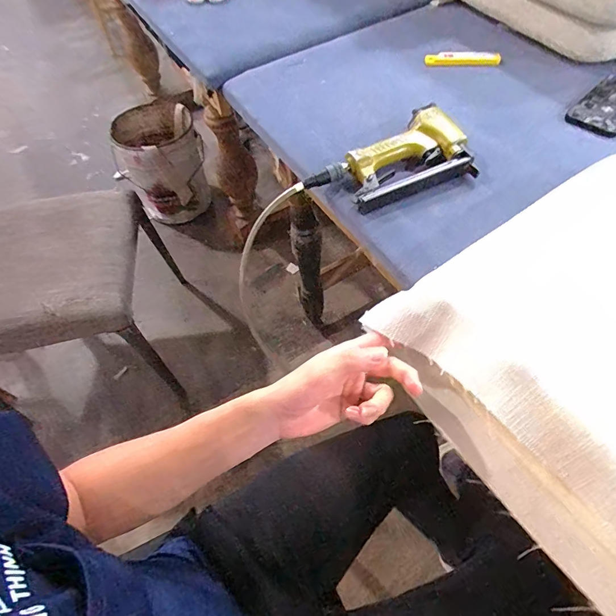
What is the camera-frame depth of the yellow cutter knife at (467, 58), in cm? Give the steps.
Edges: (423, 59), (501, 58)
Physical size across the line of sight ≈ 14.6 cm
Size in the image = sqrt((501 - 423)^2 + (59 - 58)^2) = 78 px
Focal length ≈ 400 px
Depth = focal length * physical size / size in the image = 400 * 14.6 / 78 = 74.9 cm
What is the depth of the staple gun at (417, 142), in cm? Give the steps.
Edges: (351, 174), (465, 134)
Physical size across the line of sight ≈ 17.8 cm
Size in the image = sqrt((465 - 351)^2 + (174 - 134)^2) = 121 px
Depth = focal length * physical size / size in the image = 400 * 17.8 / 121 = 58.8 cm
